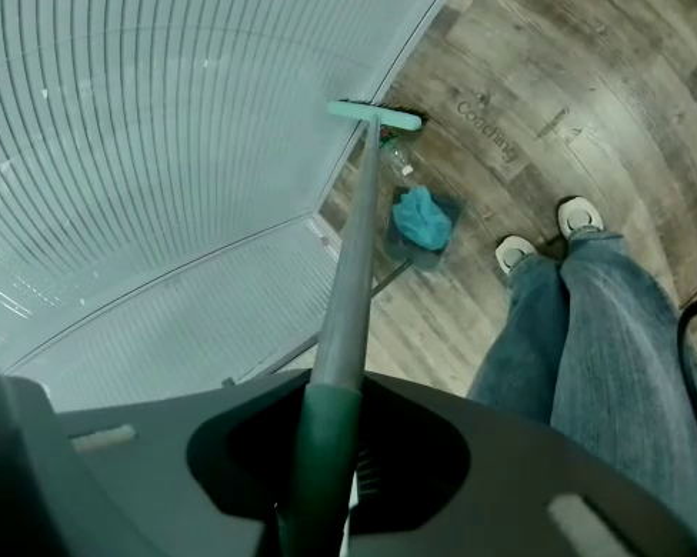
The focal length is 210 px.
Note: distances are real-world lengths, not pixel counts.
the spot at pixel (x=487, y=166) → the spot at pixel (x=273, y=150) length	59.7 cm.
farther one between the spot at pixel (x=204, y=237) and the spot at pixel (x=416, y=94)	The spot at pixel (x=204, y=237).
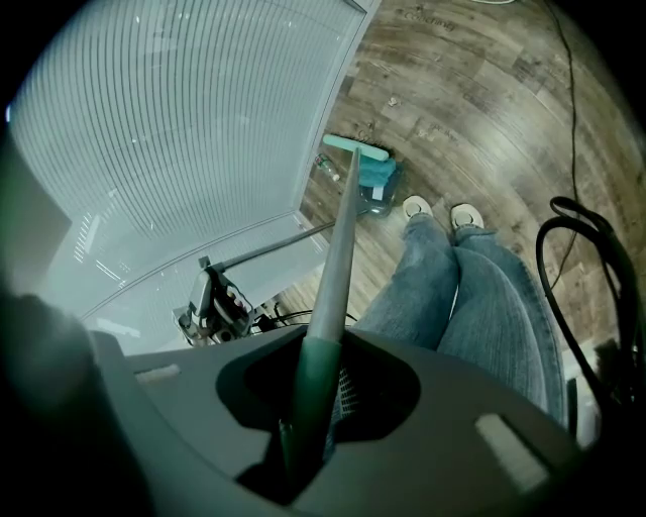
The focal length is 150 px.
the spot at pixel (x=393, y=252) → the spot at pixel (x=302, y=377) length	77.2 cm.
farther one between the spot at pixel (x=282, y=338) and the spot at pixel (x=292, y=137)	The spot at pixel (x=292, y=137).
